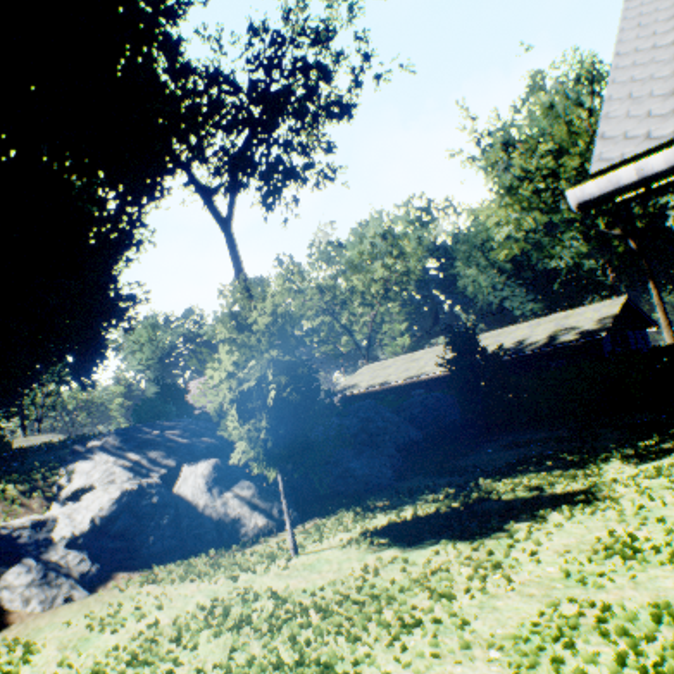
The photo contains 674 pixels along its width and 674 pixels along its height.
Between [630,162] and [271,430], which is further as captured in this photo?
[271,430]

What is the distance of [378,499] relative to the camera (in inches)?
546

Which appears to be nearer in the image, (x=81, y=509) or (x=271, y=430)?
(x=271, y=430)

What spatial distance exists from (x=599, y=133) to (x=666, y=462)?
853 cm

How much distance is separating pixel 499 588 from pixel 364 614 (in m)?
1.58

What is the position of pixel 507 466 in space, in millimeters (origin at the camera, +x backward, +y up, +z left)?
(-15327, -3522, -4461)

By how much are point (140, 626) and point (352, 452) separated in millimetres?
10202

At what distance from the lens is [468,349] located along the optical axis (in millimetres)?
25667

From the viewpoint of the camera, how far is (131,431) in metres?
13.5

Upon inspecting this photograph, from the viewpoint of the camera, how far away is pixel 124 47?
2299 cm

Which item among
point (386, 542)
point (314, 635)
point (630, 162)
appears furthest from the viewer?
point (386, 542)

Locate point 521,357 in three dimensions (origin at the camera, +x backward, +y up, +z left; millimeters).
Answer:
(-36925, -1457, -11462)

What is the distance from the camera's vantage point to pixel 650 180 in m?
3.65

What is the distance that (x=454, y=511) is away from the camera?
35.8 feet

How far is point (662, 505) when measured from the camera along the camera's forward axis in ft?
26.9

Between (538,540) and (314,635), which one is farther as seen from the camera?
(538,540)

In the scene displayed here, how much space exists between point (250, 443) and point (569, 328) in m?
31.4

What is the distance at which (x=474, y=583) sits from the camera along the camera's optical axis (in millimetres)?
6785

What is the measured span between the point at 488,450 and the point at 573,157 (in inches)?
1189

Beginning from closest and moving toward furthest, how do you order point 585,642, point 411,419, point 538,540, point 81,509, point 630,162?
1. point 630,162
2. point 585,642
3. point 538,540
4. point 81,509
5. point 411,419

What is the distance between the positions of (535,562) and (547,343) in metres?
29.7

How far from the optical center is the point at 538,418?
1045 inches

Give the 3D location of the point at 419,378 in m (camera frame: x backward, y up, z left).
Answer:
(-41.64, -3.18, -5.80)
